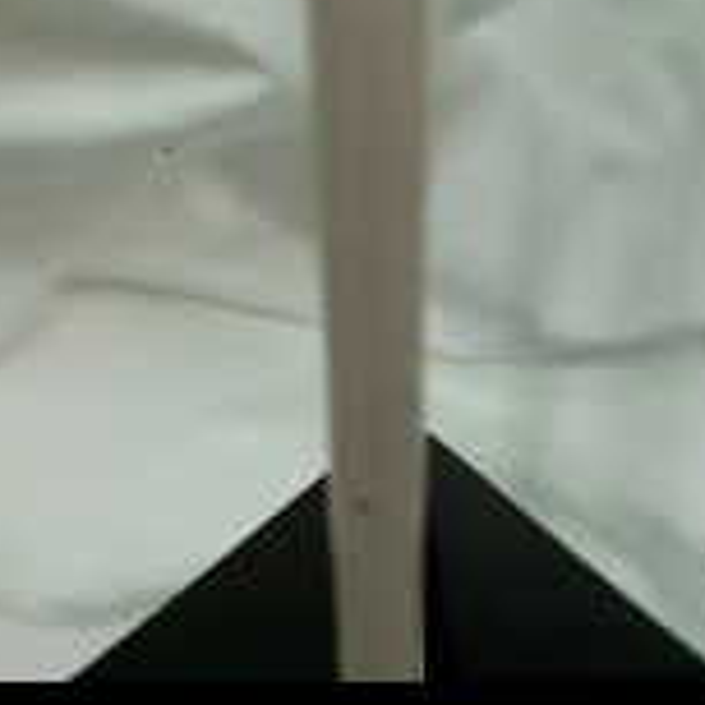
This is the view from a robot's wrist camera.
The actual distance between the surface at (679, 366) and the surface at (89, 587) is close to 17.2 cm.
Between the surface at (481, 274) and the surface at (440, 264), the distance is 1.2 cm.
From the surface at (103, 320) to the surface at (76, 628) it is 7.9 cm.
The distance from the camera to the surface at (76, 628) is 28.6 cm.
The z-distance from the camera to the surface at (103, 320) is 28.7 cm.
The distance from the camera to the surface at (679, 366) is 31.4 cm.
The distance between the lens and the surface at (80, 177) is 28.5 cm.
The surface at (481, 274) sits 30.0 cm from the camera.
